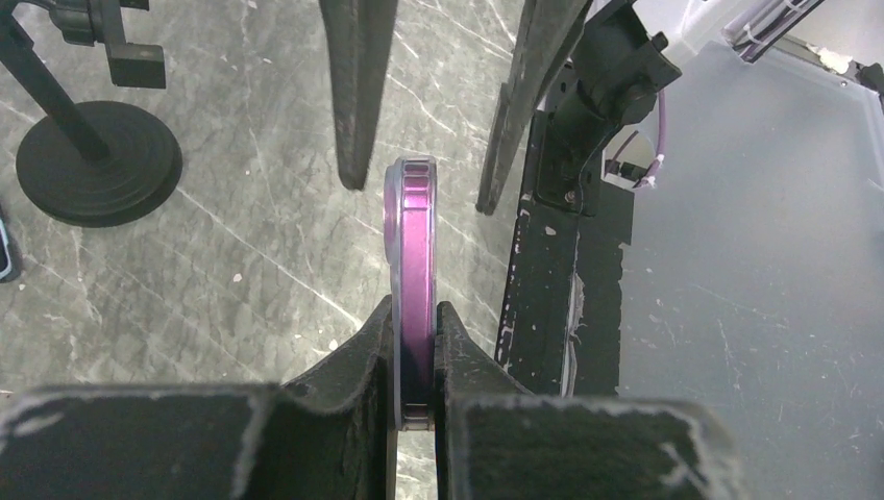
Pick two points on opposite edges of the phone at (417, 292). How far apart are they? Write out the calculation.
Real span ~ 1.0 cm
Opposite edges: (392, 292), (435, 292)
Span in the image = 435 - 392 = 43 px
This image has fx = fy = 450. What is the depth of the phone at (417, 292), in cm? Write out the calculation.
Depth = focal length * real span / span in the image = 450 * 1.0 / 43 = 10.5 cm
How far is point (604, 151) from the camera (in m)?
0.494
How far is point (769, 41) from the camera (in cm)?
60.6
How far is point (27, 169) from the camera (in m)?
0.341
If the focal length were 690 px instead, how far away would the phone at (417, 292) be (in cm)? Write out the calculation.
Depth = focal length * real span / span in the image = 690 * 1.0 / 43 = 16.0 cm
